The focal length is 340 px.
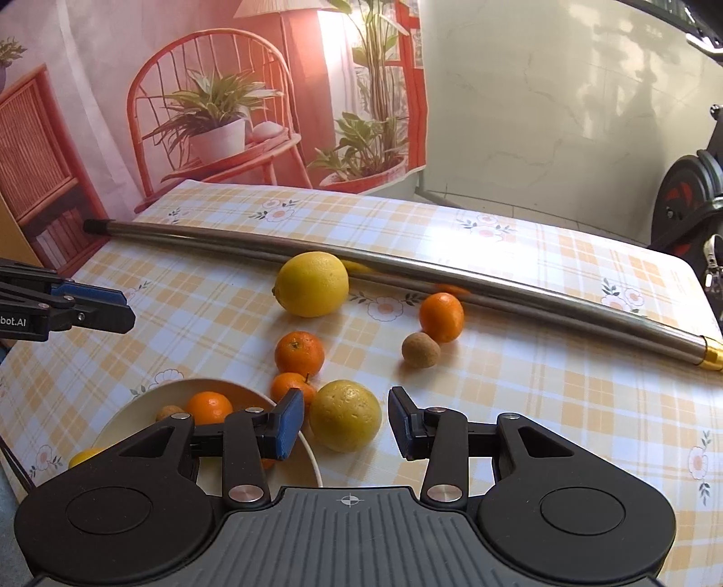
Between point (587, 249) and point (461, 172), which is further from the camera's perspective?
point (461, 172)

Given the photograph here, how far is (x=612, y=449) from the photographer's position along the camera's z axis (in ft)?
0.58

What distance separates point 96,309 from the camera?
162mm

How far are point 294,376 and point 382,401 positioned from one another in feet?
0.22

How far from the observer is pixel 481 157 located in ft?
3.80

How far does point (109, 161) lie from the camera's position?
54.5 centimetres

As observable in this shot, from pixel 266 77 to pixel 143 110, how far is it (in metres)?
0.30

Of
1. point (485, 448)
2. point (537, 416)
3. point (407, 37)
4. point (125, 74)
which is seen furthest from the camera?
point (407, 37)

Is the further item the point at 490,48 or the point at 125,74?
the point at 490,48

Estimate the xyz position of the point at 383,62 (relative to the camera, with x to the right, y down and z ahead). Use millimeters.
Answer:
(109, -756, 795)

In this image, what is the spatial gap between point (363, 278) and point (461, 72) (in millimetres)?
1128

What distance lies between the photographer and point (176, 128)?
23.88 inches

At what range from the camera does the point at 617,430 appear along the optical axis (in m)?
0.18

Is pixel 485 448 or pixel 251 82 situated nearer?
pixel 485 448

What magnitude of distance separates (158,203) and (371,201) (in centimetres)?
41.4

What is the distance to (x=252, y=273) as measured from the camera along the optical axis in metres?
0.36

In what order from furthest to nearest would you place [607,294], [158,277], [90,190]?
1. [90,190]
2. [158,277]
3. [607,294]

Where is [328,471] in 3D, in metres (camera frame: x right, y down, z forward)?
(-0.012, 0.104, 0.207)

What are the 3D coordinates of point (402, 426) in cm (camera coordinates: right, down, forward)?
(1.8, 3.6, 10.4)

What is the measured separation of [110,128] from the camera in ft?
1.65

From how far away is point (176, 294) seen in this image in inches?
13.94

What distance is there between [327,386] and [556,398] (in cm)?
17.2

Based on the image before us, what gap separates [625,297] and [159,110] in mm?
876
